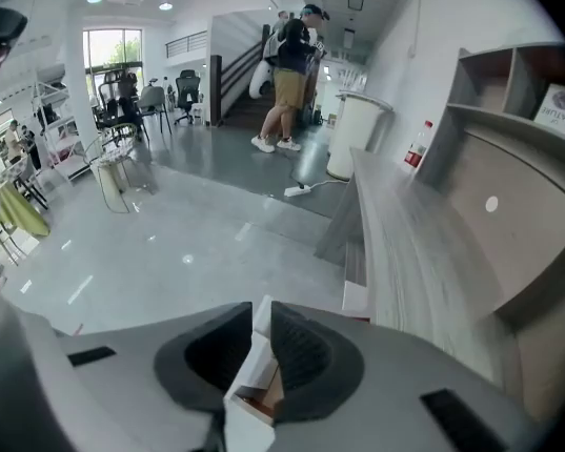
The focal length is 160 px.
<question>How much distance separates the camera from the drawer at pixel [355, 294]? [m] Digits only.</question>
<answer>0.60</answer>
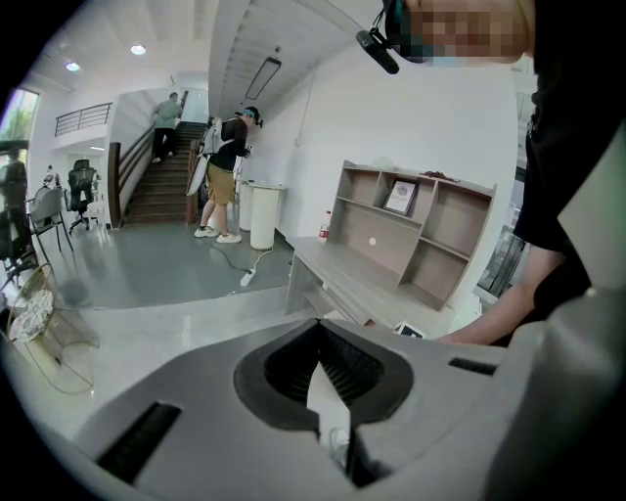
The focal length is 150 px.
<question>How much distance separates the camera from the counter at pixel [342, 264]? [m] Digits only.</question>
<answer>0.79</answer>
